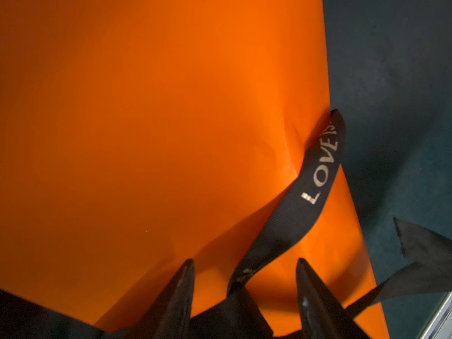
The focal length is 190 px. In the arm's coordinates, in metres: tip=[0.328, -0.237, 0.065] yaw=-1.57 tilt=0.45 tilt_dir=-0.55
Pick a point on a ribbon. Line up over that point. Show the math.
Ribbon: pixel (314, 188)
Spot straight below the gripper: (239, 261)
Error right in the image ≈ 0.045 m
Error up in the image ≈ 0.037 m
Image right, in the arm's axes = (cos(yaw), sin(yaw)) = (cos(-1.57), sin(-1.57)) = (0.001, -1.000)
Image up, in the arm's axes = (-sin(yaw), cos(yaw)) = (1.000, 0.001)
Move = error right × image right + error up × image up = 0.045 × (0.001, -1.000) + 0.037 × (1.000, 0.001) = (0.037, -0.045) m
Target = tip + move = (0.328, -0.237) + (0.037, -0.045) = (0.365, -0.282) m
Distance to move = √(0.037² + (-0.045)²) = 0.058 m
Lined up before the move (within 0.02 m)? 0.058 ≥ 0.02, so no
